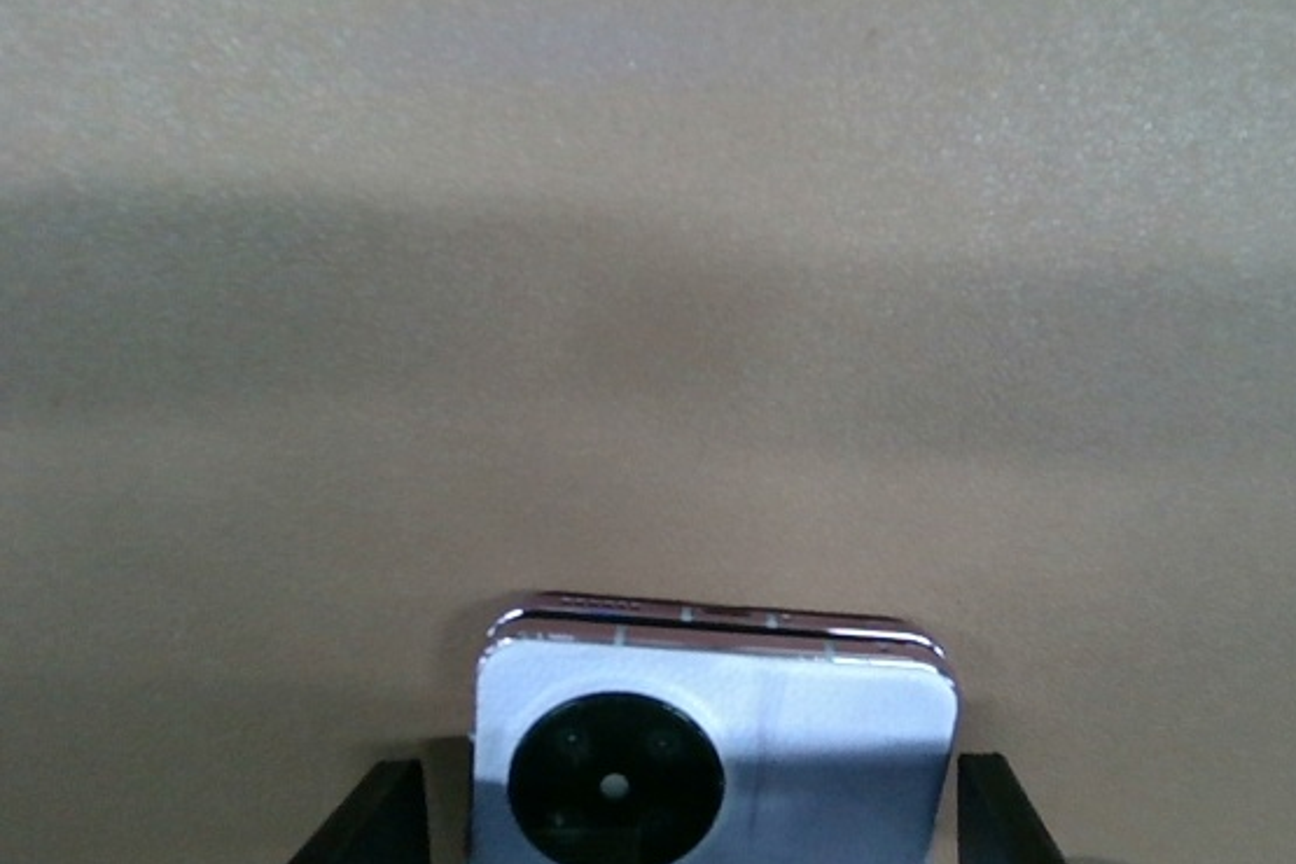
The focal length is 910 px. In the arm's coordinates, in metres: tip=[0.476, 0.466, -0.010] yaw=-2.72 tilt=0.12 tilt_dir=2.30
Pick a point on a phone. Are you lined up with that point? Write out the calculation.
Phone: pixel (708, 783)
Spot straight below the gripper: (693, 771)
Gap right in the image ≈ 0.004 m
Gap up in the image ≈ 0.016 m
Image right, in the arm's axes = (cos(yaw), sin(yaw)) = (cos(-2.72), sin(-2.72)) = (-0.912, -0.409)
Image up, in the arm's axes = (-sin(yaw), cos(yaw)) = (0.409, -0.912)
Move = gap right × image right + gap up × image up = 0.004 × (-0.912, -0.409) + 0.016 × (0.409, -0.912) = (0.003, -0.016) m
Target = tip + move = (0.476, 0.466) + (0.003, -0.016) = (0.479, 0.450) m
Length of the move = √(0.003² + (-0.016)²) = 0.016 m
Lined up (within 0.02 m)? 0.016 < 0.02, so yes
